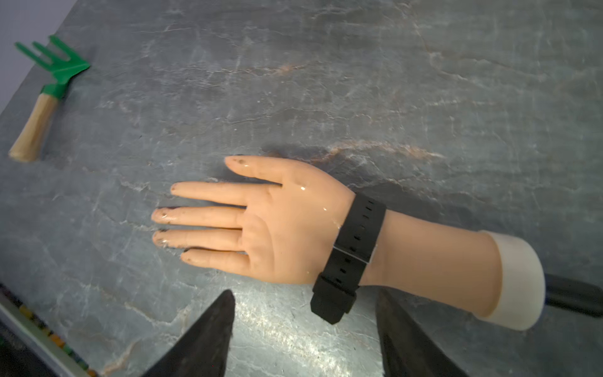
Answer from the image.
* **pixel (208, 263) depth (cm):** 17.4
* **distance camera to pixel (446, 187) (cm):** 18.3
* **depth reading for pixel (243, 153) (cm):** 22.7
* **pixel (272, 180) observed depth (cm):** 16.1
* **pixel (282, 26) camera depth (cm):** 25.9
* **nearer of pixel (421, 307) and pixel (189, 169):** pixel (421, 307)
